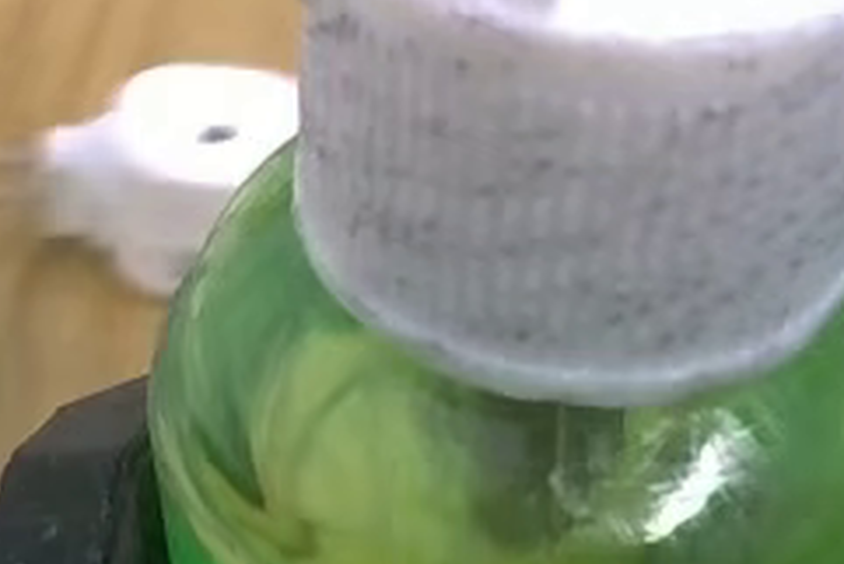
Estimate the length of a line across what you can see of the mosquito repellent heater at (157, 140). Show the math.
True size ≈ 6.2 cm
Edges: (80, 243), (215, 64)
Size in pixels = √((215 − 80)² + (243 − 64)²) = 224 px
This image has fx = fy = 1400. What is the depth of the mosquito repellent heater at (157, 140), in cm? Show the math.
Distance from the camera = focal length × true size ÷ size in pixels = 1400 × 6.2 ÷ 224 = 38.8 cm
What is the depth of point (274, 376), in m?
0.065
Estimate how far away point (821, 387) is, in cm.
6.3
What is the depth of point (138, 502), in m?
0.074
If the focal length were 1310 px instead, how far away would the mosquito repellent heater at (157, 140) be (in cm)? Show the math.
Distance from the camera = focal length × true size ÷ size in pixels = 1310 × 6.2 ÷ 224 = 36.3 cm
